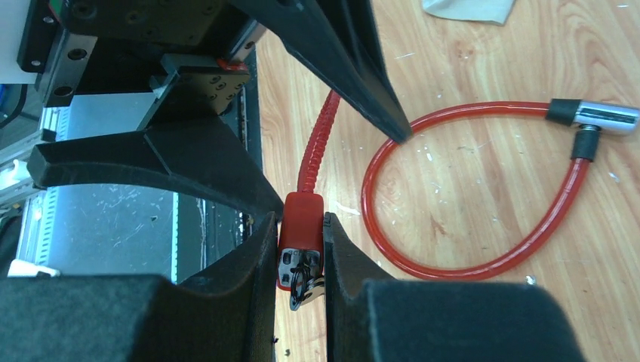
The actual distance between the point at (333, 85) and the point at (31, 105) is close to 117.2 cm.
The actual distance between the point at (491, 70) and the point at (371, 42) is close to 25.6 cm.
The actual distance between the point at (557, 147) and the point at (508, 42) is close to 12.4 cm.
